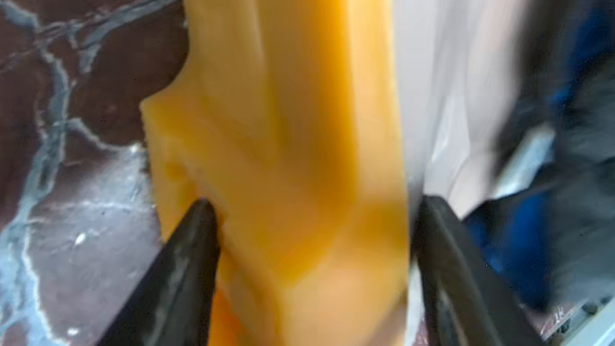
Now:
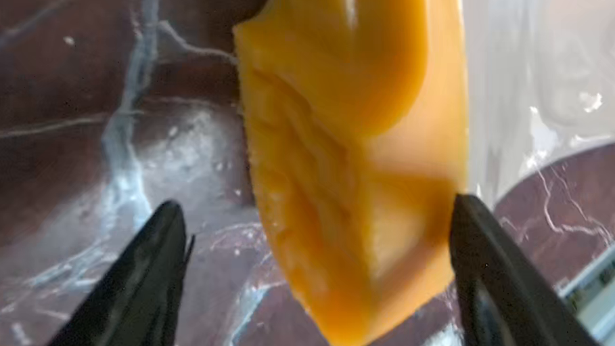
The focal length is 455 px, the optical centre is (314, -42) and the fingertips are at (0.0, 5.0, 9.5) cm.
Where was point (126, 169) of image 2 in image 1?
[20, 284]
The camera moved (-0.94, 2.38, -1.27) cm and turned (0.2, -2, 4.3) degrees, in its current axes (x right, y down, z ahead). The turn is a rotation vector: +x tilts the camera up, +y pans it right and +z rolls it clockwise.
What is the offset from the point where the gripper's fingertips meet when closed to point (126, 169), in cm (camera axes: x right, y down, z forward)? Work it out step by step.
In image 1: (20, 284)
Lens distortion: small
Without the rotation = (20, 284) rotated by (-0.2, 2, -4.3) degrees = (66, 300)
Parallax in y = 300 − 169 = 131 px
Pixels from centre = 300 − (-42) = 342 px
Depth = (focal length × move down − pixels from centre × move ahead) / parallax = (455 × 2.38 − 342 × (-1.27)) / 131 = (1082.9 − (-434.34)) / 131 = 1517.24 / 131 = 11.6 cm
Right of the camera ≈ -4.8 cm
Down from the camera ≈ 5.0 cm
Offset = (right, down, depth) − fingertips = (-4.8, 5.0, 11.6) − (0.0, 5.0, 9.5) = (-4.8, 0.0, 2.1) cm
Between the fingers? no
